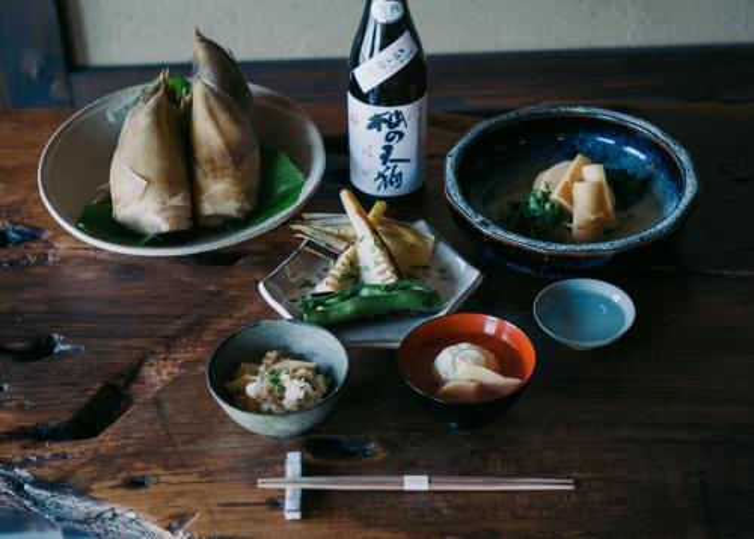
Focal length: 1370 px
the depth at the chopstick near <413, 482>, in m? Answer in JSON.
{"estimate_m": 1.115}

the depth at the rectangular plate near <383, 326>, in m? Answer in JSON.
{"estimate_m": 1.236}

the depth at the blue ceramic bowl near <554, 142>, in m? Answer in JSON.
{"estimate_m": 1.407}

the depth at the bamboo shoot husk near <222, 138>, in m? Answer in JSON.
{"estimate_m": 1.334}

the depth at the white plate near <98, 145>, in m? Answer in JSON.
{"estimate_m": 1.447}

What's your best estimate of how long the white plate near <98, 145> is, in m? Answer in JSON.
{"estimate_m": 0.298}

